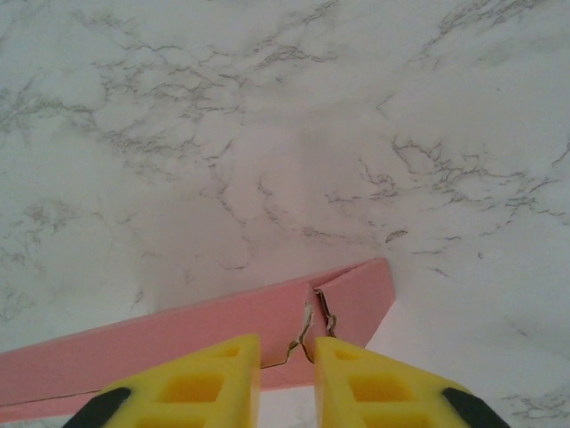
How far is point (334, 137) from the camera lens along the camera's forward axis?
250 mm

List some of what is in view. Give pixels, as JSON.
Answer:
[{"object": "box", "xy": [179, 335]}]

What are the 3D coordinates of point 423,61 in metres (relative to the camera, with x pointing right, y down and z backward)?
(0.090, -0.099, -0.229)

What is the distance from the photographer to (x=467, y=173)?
0.211 meters

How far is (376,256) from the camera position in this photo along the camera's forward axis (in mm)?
229

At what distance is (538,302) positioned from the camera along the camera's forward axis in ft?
0.622

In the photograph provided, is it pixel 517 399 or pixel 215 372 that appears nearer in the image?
pixel 215 372

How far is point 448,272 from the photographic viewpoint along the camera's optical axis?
21.0cm

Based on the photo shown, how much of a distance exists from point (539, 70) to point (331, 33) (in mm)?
136

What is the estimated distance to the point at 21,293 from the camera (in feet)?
1.267

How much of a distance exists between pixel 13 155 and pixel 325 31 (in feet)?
1.298

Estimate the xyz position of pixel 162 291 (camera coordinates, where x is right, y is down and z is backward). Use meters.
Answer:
(-0.105, 0.067, -0.302)

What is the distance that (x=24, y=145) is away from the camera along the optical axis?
1.356 ft

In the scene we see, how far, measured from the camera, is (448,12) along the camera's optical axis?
0.226m

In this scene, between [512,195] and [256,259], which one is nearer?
[512,195]

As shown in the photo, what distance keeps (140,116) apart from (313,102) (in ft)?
0.575

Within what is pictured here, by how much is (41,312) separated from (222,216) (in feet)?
0.802

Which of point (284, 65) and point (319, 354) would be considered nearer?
point (319, 354)
